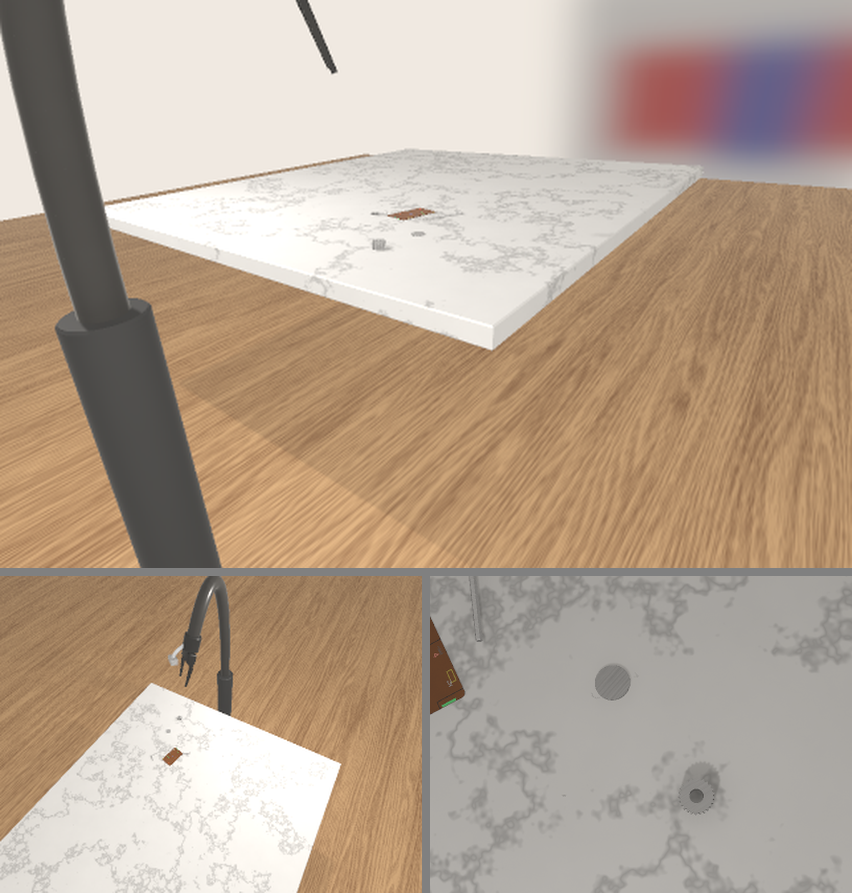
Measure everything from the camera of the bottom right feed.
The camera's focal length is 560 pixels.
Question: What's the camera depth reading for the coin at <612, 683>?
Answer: It's roughly 36.9 cm from the lens.

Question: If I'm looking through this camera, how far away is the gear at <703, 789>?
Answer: I'd say 34.2 cm.

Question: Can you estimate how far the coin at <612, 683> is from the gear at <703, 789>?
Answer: They're about 9.2 cm apart.

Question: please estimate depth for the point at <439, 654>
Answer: That's 38.5 cm.

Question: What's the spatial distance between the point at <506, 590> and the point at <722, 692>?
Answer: It comes to 16.6 cm.

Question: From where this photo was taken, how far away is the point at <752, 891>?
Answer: About 34.1 cm from the camera.

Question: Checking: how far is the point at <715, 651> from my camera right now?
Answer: I'd estimate 36.8 cm.

